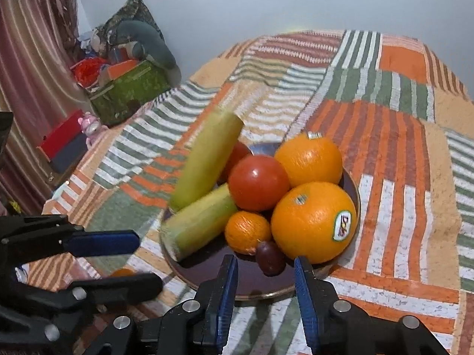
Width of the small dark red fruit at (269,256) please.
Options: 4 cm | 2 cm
2 cm
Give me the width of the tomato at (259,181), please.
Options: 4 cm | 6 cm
4 cm
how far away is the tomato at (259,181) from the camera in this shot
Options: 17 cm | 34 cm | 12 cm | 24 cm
17 cm
